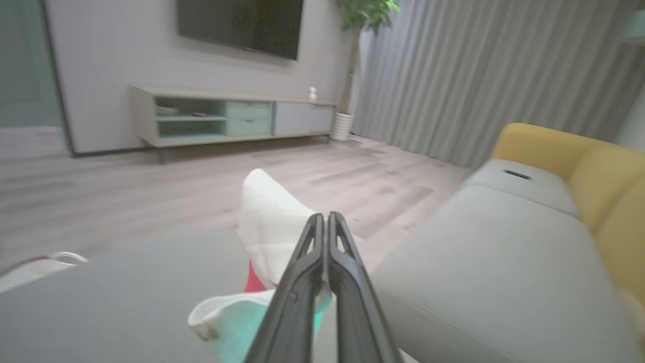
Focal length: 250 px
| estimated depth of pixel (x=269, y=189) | 0.4ft |
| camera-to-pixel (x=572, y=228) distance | 3.2ft |
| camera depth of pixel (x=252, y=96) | 7.4ft |
